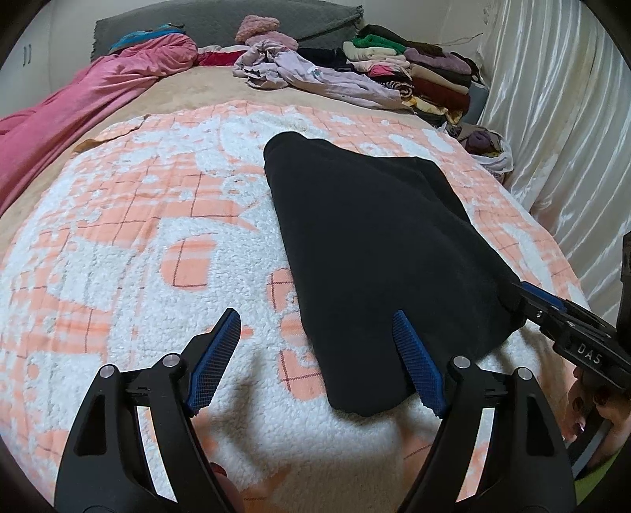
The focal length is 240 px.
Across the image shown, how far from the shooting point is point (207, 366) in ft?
0.236

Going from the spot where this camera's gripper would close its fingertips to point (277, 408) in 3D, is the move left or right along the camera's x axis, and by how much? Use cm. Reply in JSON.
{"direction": "left", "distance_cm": 2.2}

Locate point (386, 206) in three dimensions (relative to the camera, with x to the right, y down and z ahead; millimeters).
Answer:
(51, -33, 169)

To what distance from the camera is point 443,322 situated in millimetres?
124

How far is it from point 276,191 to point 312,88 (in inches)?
25.66

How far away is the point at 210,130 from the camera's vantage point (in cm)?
34.8

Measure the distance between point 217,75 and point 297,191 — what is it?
3.306 feet

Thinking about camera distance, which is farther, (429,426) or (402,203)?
(402,203)

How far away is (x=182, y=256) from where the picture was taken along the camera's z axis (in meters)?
0.180

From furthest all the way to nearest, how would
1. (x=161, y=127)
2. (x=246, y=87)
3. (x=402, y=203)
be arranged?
1. (x=246, y=87)
2. (x=161, y=127)
3. (x=402, y=203)

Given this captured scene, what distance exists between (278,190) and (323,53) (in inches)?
68.15

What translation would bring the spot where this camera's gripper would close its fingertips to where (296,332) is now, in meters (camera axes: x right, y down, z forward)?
(-0.013, 0.021, 0.032)

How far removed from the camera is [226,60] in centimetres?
105.8

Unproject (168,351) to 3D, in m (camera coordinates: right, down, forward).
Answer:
(-0.097, 0.066, 0.130)

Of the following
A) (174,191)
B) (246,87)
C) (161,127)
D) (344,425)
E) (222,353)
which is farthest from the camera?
(246,87)

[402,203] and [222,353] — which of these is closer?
[222,353]

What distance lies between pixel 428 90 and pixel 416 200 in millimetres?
1676

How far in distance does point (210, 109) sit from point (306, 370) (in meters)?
0.529

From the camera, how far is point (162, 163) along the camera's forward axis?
0.266 m

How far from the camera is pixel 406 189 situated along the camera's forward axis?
19.5cm

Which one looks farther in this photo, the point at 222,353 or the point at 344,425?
the point at 344,425

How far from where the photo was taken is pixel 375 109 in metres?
0.678

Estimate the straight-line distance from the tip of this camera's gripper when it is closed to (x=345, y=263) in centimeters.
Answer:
3.6

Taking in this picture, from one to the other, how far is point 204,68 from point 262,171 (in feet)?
4.267

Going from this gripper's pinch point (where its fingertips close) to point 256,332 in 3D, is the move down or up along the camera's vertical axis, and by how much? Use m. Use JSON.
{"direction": "down", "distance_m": 0.020}

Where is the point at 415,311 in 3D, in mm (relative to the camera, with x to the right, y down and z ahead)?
(56, 34, 125)

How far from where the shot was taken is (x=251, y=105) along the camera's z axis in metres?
0.462
